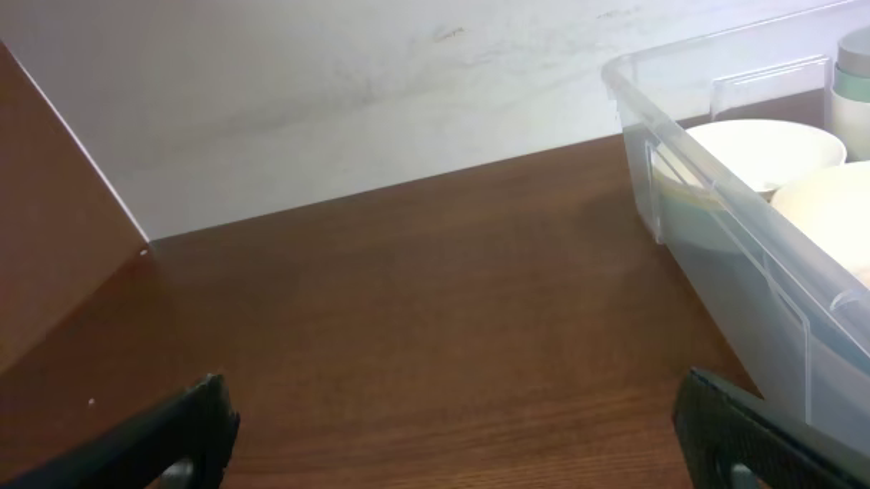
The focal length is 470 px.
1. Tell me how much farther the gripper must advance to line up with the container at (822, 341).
To be level with the container at (822, 341), the gripper must still advance 62 millimetres.
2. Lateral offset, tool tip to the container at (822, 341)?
Lining my fingers up with the container at (822, 341) takes a sideways move of 132 millimetres right.
